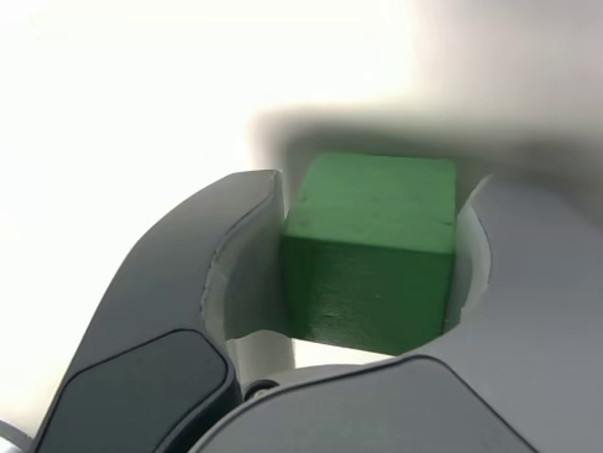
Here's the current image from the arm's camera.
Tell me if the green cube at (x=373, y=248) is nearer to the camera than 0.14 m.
Yes.

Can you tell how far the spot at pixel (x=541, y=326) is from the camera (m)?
That's 0.066 m.

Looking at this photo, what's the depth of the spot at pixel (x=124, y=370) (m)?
Close to 0.070 m.

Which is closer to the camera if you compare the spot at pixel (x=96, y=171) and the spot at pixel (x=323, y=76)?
It's the spot at pixel (x=323, y=76).

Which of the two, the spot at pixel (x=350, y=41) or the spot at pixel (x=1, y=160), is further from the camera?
The spot at pixel (x=1, y=160) lies farther out.

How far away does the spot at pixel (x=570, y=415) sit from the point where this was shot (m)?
Maybe 0.055 m.

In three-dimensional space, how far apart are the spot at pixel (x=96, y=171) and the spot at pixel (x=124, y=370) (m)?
About 0.128 m apart.

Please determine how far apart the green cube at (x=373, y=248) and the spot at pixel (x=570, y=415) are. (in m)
Estimated: 0.055 m.

